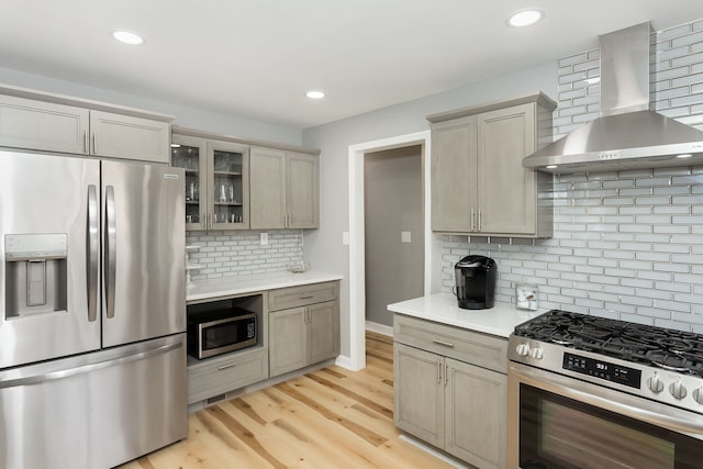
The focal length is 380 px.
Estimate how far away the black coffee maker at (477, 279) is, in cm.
258.4
